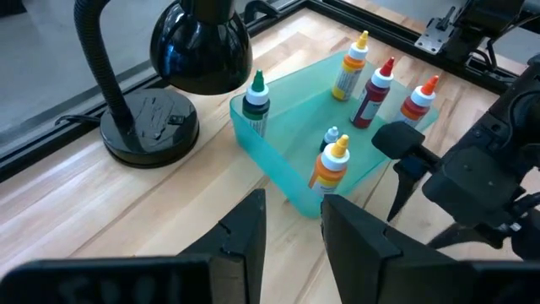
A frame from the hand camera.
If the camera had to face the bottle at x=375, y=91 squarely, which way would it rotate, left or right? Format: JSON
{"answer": "right"}
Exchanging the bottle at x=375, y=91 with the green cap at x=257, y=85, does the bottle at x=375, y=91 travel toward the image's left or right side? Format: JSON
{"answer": "left"}
